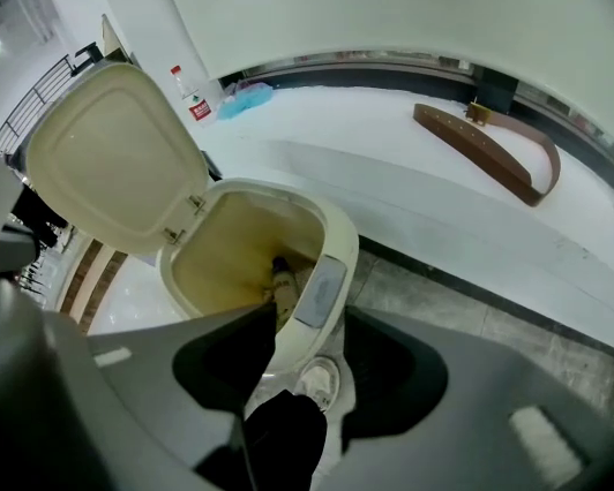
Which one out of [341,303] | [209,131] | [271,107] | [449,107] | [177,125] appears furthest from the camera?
[209,131]

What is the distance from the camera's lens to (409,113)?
0.247 metres

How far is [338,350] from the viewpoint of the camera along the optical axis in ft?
1.465

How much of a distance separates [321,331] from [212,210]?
0.799 feet

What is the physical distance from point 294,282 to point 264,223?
194 millimetres

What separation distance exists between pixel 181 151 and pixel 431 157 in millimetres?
359

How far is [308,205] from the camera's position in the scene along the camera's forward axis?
0.692 ft

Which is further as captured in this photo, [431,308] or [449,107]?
[431,308]

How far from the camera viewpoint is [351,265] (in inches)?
6.42

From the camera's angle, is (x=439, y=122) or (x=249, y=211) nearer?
(x=439, y=122)

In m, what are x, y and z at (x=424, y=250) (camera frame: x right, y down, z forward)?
(0.256, 0.017, 0.342)

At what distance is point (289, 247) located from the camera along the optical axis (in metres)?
0.476

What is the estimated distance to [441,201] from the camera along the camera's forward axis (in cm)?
20.6

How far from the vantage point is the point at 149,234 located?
20.9 centimetres

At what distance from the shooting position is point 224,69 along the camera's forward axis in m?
0.386

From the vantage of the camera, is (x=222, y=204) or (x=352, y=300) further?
(x=352, y=300)

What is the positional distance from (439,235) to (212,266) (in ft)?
1.392

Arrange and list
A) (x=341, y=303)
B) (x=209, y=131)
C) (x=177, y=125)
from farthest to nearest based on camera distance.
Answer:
(x=209, y=131) > (x=177, y=125) > (x=341, y=303)

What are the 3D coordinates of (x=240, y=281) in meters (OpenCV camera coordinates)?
(-0.158, 0.089, 0.406)

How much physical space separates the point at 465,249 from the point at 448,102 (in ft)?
1.065

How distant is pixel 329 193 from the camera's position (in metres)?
0.355

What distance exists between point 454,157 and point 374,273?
410mm

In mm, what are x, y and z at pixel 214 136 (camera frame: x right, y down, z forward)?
(-291, -328, 437)
